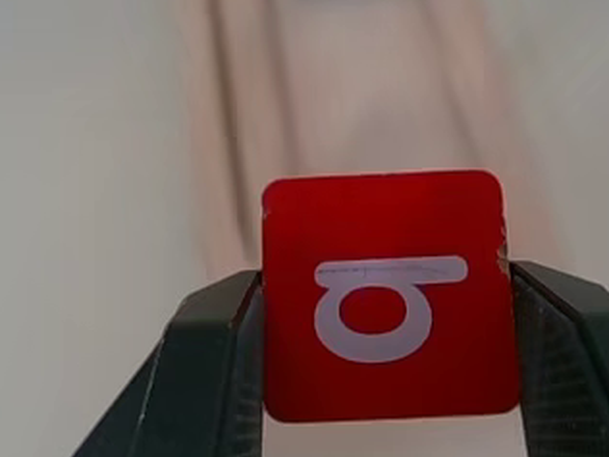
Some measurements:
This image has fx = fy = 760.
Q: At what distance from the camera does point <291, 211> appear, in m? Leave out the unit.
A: 0.100
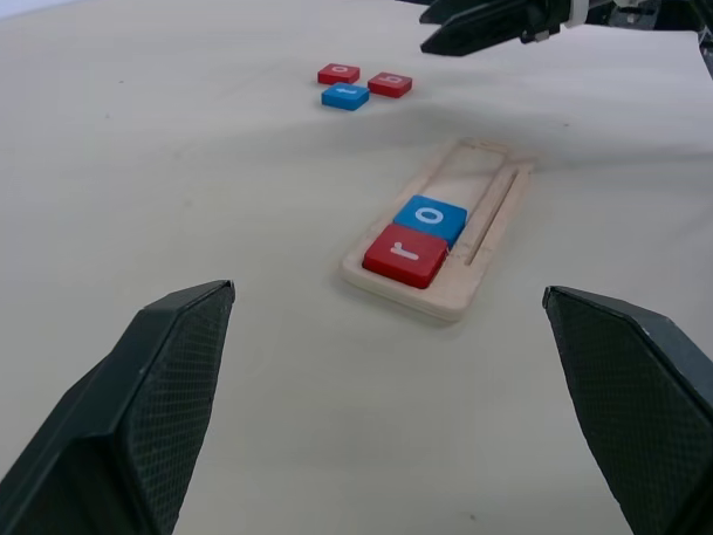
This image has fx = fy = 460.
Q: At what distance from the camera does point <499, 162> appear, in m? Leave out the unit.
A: 0.288
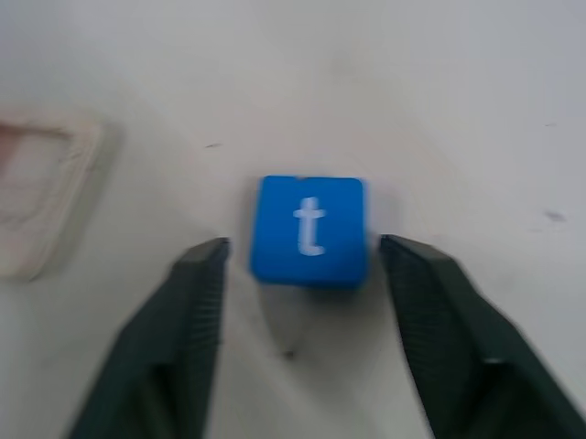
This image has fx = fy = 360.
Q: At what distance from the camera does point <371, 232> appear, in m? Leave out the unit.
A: 0.131
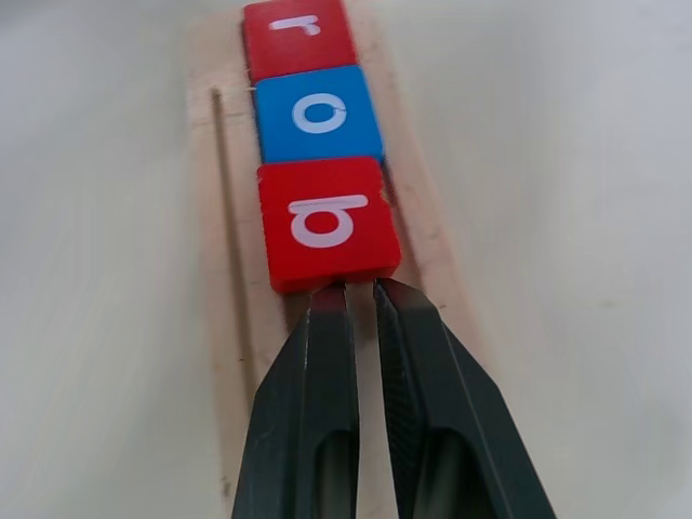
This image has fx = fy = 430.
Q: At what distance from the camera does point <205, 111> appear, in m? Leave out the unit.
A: 0.125
